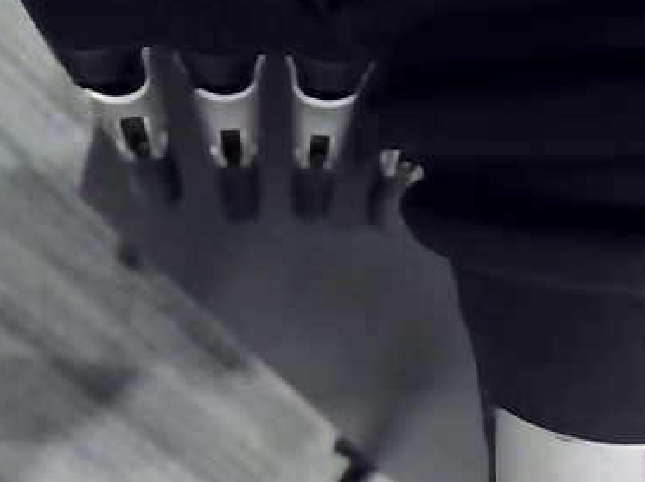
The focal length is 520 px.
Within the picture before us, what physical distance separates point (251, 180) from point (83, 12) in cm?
9.0

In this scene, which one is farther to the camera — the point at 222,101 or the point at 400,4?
the point at 222,101

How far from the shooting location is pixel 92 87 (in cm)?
11.8

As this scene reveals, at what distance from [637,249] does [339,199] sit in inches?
5.57

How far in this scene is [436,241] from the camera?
0.258ft

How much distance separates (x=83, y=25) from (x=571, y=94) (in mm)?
77

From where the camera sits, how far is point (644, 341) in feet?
0.234

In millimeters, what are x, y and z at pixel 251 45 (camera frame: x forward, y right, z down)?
(88, -11, -30)

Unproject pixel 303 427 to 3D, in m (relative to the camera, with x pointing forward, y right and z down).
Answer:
(0.719, -0.027, 0.268)

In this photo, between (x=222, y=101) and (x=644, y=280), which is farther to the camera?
(x=222, y=101)

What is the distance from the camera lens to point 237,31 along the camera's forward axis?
0.280 feet

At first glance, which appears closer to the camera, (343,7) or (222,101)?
(343,7)

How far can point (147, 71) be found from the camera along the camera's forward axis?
130 mm

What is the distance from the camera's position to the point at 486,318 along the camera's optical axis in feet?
0.275

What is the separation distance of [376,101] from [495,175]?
1.8cm

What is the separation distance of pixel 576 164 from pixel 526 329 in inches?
1.03

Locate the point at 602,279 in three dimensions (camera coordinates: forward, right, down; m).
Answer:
(0.065, 0.033, 0.005)

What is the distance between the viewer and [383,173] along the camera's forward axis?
0.575 ft

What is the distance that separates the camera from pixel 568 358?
0.076 m

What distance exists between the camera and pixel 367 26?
0.225 feet

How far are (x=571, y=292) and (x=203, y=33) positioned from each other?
2.61 inches
